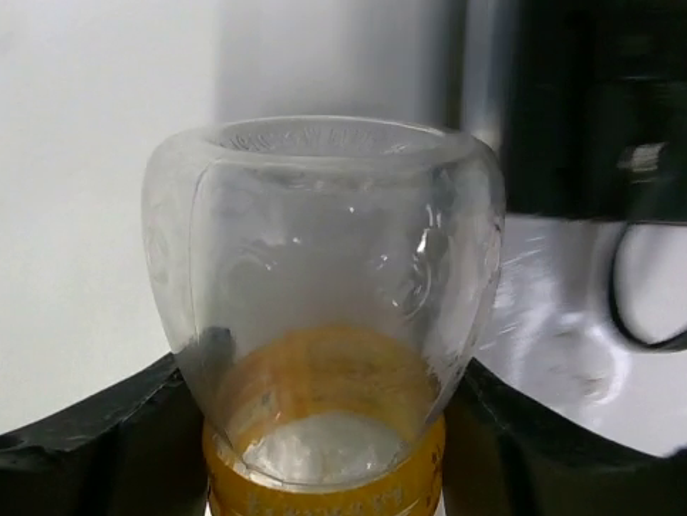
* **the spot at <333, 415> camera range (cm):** 10
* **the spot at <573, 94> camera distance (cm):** 15
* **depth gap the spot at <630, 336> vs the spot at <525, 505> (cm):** 9
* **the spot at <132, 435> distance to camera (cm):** 8
